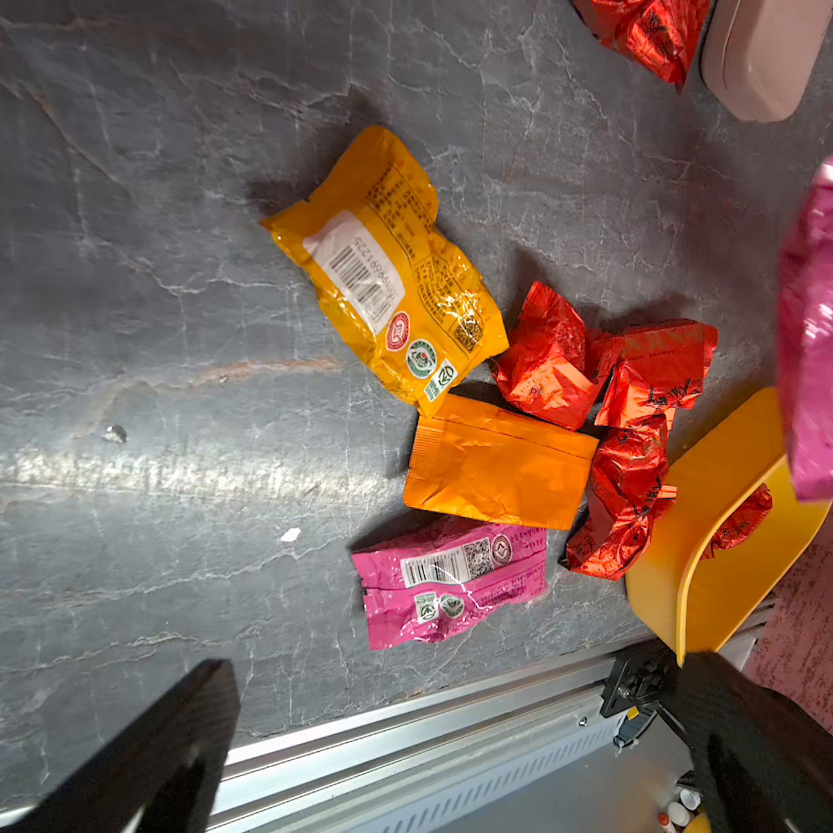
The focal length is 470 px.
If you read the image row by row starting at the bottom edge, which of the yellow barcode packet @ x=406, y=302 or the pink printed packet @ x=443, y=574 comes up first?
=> the pink printed packet
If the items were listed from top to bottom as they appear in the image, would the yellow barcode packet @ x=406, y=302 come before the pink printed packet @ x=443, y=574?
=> yes
